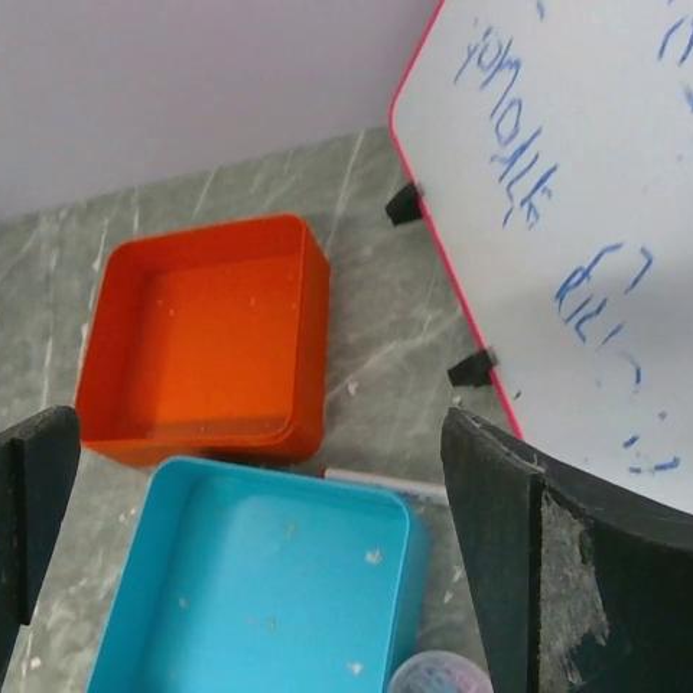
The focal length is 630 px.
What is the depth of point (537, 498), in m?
0.092
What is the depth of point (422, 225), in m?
0.509
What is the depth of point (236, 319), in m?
0.532
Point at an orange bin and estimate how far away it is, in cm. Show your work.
Pixel: (205, 357)
Edges: (90, 340), (325, 340)
Size in the image = 325 − 90 = 235 px
True size ≈ 19.5 cm
Depth = focal length × true size ÷ size in the image = 630 × 19.5 ÷ 235 = 52.3 cm
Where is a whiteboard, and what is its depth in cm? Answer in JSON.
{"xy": [638, 140], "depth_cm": 29.9}
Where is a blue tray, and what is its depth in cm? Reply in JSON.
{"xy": [269, 598], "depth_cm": 42.5}
